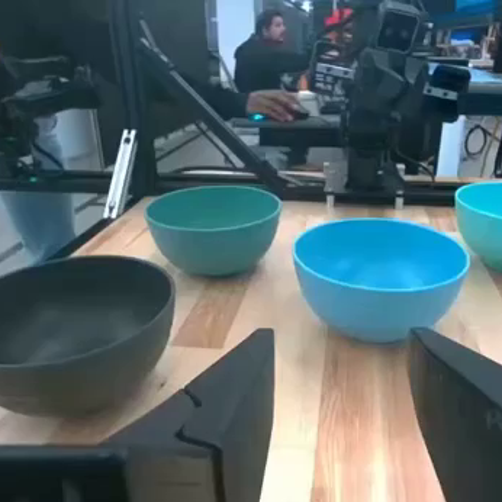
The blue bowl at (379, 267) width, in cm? ~12.5 centimeters
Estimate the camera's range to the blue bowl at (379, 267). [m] ~0.479 meters
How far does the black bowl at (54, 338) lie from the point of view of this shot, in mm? ~366 millimeters
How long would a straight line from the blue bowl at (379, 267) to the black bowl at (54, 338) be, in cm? ~30.1 centimeters
